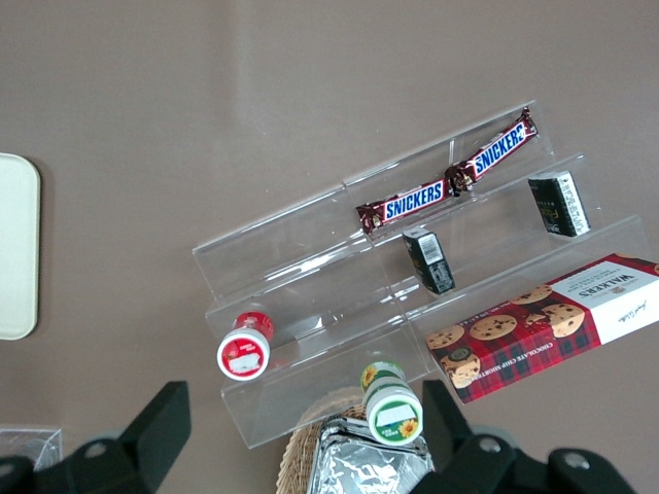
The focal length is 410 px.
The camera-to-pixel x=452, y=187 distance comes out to 513 millimeters.
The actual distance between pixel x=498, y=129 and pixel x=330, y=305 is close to 346 millimeters.
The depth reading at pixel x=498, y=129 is 576 millimeters.
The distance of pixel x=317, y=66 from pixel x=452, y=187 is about 242 millimeters.
